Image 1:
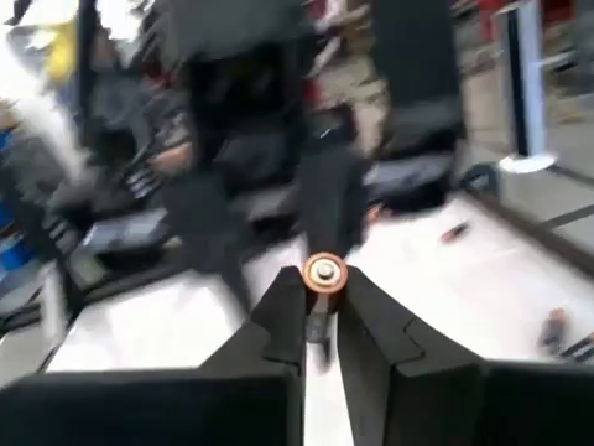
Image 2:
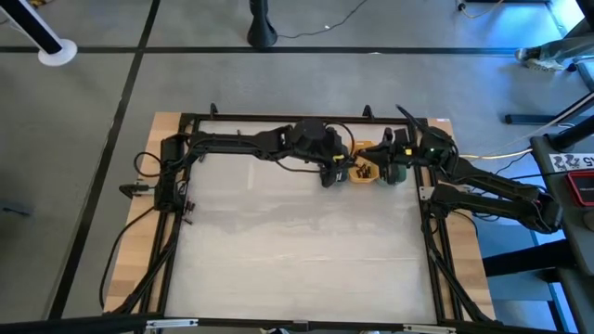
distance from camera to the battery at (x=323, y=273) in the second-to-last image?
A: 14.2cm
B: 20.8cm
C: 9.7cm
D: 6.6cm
C

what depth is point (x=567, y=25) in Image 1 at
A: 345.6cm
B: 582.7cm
A

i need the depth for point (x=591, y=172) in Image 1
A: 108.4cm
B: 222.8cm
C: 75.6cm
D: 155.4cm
B

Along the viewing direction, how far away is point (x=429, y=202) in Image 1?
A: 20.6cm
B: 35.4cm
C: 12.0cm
A

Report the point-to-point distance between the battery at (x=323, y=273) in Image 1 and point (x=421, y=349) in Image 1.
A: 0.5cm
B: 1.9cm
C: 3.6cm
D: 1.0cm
C

